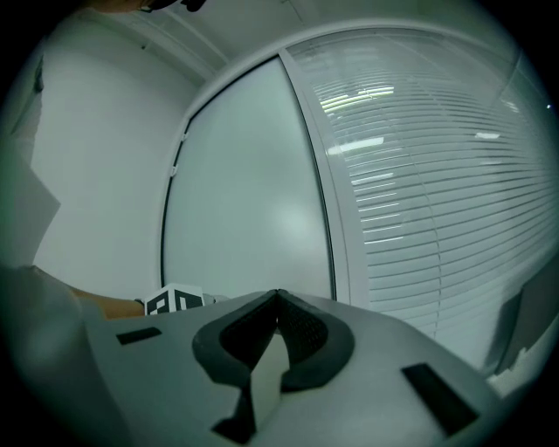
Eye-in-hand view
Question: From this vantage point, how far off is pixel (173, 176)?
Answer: 0.697 m.

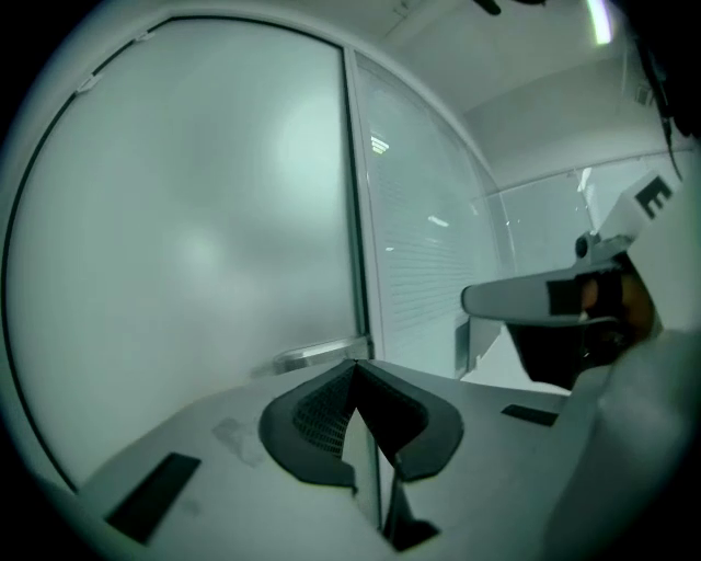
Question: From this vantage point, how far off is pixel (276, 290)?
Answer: 0.248 m.

